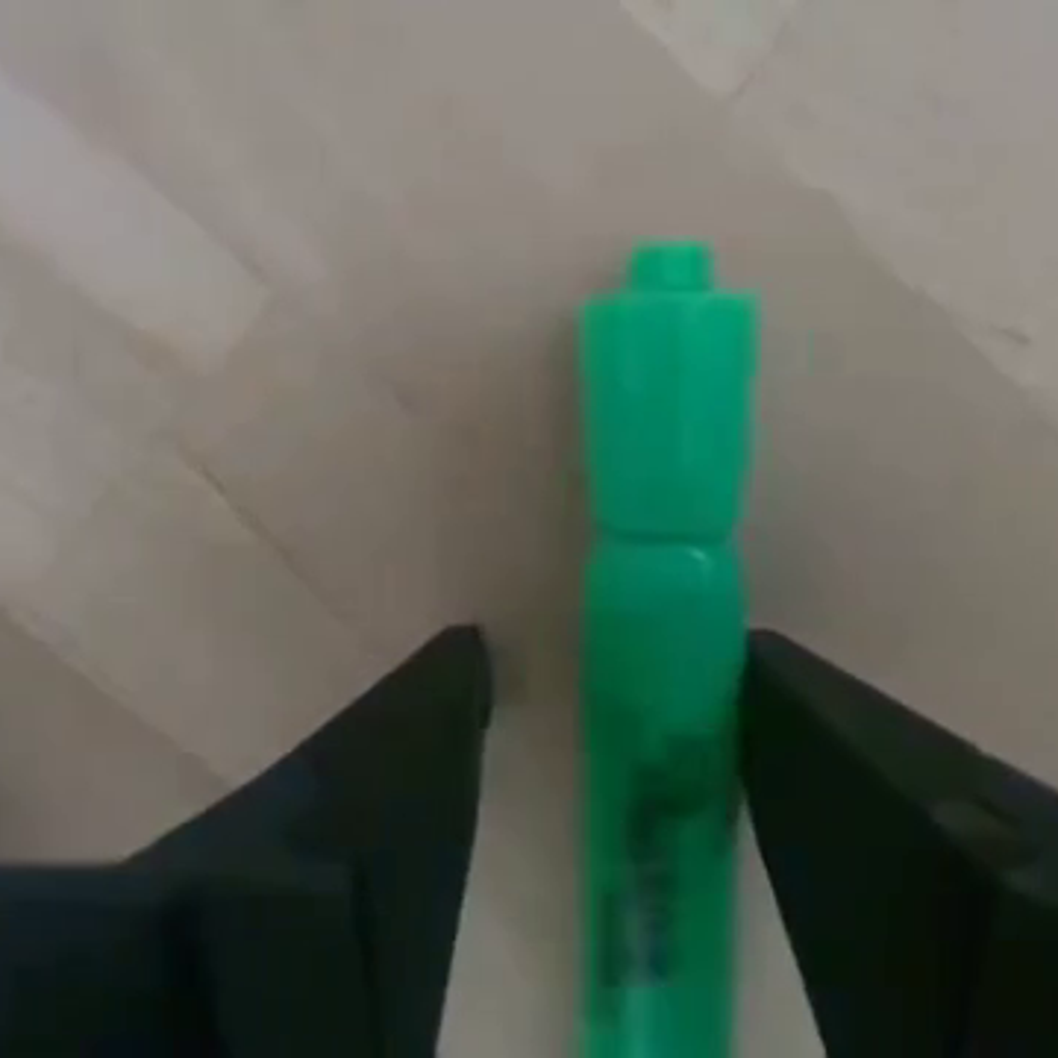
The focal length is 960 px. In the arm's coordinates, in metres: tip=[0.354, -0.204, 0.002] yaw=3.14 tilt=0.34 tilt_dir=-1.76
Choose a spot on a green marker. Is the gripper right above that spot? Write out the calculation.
Green marker: at (659, 677)
Where the gripper would land: (614, 690)
Offset right in the picture: about 0.002 m
Offset up in the picture: about 0.005 m
Picture right, in the arm's axes = (cos(yaw), sin(yaw)) = (cos(3.14), sin(3.14)) = (-1.000, 0.002)
Picture up, in the arm's axes = (-sin(yaw), cos(yaw)) = (-0.002, -1.000)
Move = offset right * picture right + offset up * picture up = 0.002 * (-1.000, 0.002) + 0.005 * (-0.002, -1.000) = (-0.002, -0.005) m
New position = tip + move = (0.354, -0.204) + (-0.002, -0.005) = (0.352, -0.209) m
Distance to move = sqrt((-0.002)^2 + (-0.005)^2) = 0.005 m
Lined up (within 0.02 m)? 0.005 < 0.02, so yes
